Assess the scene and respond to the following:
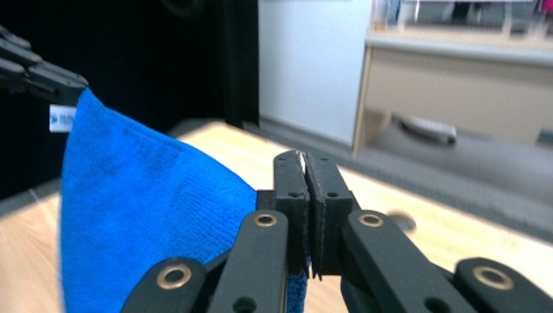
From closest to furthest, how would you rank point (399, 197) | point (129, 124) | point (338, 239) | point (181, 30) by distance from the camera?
point (338, 239)
point (129, 124)
point (399, 197)
point (181, 30)

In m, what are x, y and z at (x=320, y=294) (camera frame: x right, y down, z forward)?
(0.058, 0.180, 0.368)

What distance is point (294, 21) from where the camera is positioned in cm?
164.0

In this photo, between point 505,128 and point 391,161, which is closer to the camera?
point 505,128

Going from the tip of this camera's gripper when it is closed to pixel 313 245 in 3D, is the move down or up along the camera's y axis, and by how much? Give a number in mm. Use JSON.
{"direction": "down", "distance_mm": 20}

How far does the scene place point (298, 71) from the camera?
5.816 ft

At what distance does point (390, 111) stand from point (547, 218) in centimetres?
85.1

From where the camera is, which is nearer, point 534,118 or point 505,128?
point 534,118

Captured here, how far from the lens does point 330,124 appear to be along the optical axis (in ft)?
5.905

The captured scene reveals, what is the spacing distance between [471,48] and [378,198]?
1076mm

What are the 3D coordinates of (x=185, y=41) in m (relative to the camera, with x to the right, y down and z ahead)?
(-0.515, -0.659, 1.617)

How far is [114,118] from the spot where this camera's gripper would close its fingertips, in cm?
15.2

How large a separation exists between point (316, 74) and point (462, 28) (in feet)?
2.508

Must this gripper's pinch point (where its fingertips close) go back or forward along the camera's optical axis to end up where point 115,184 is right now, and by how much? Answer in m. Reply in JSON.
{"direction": "forward", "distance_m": 0.080}

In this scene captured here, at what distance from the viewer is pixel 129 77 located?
144.7 centimetres

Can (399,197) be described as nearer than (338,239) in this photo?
No

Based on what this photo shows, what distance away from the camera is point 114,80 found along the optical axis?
139.2 centimetres

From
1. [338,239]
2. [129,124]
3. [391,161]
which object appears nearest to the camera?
[338,239]

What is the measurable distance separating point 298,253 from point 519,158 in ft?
7.166

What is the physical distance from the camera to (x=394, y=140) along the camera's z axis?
193.5cm

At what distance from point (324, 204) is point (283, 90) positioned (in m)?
1.891

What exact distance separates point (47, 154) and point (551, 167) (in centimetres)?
268.7

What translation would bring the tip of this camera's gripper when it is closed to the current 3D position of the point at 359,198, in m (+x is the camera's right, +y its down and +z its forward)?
(0.146, 0.073, 0.415)

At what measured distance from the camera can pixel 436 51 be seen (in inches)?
50.99

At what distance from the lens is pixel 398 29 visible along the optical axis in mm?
1430

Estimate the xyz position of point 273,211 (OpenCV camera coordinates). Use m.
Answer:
(-0.001, 0.014, 0.073)

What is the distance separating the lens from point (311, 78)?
68.60 inches
